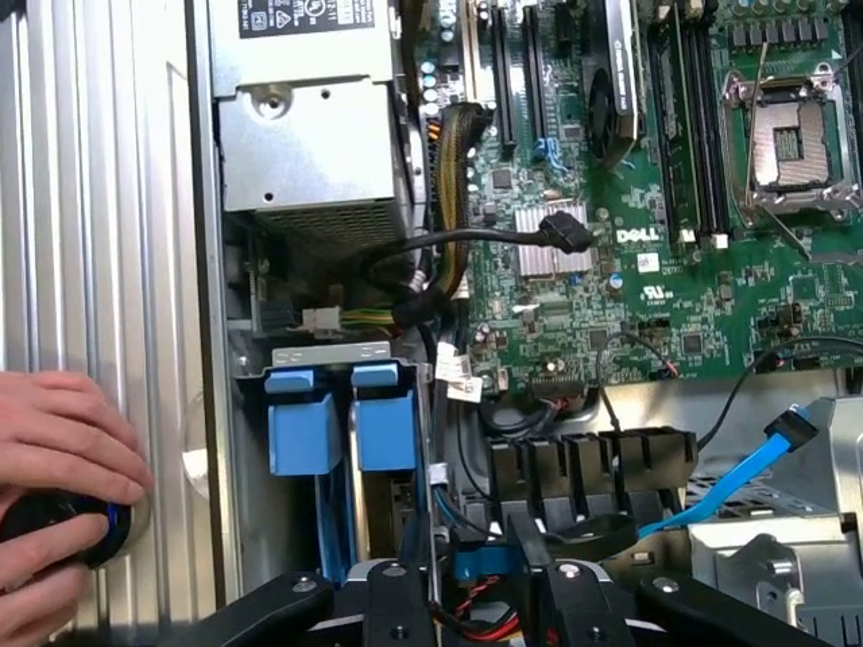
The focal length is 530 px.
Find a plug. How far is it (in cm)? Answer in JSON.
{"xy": [561, 228], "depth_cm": 26.2}
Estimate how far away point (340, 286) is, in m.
0.33
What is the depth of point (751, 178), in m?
0.33
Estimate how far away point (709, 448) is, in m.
0.34
